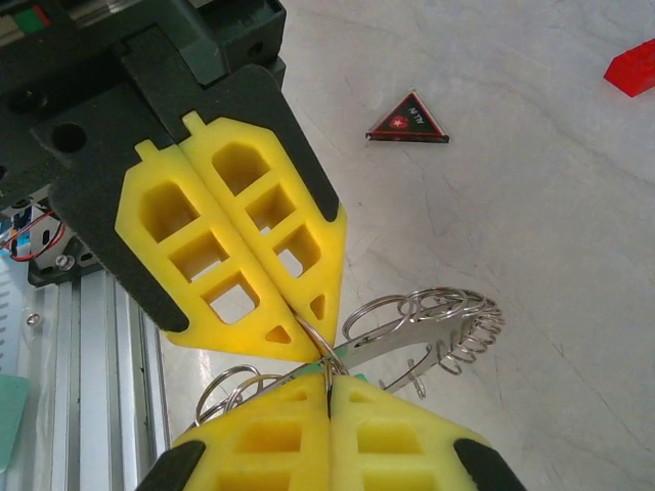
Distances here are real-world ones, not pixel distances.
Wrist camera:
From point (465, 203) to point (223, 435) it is 28.0 centimetres.
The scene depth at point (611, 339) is 24.7 centimetres.
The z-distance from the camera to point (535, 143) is 32.4 centimetres.
